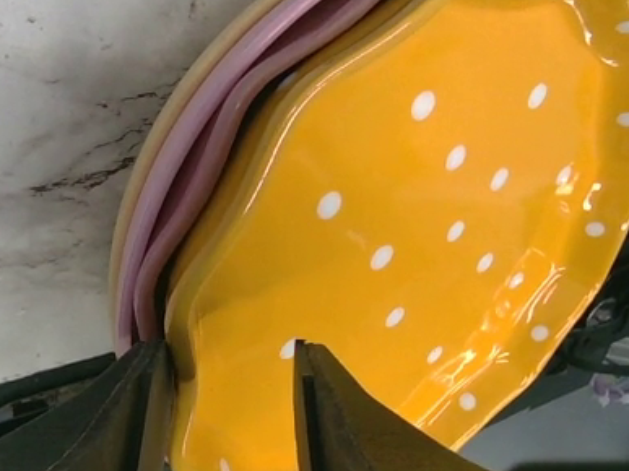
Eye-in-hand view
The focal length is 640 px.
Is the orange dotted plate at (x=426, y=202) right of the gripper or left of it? right
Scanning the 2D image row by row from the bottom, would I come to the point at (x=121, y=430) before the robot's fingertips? yes
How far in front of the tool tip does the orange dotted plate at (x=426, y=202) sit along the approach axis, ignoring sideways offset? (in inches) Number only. 2.2
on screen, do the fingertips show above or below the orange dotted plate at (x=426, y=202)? below
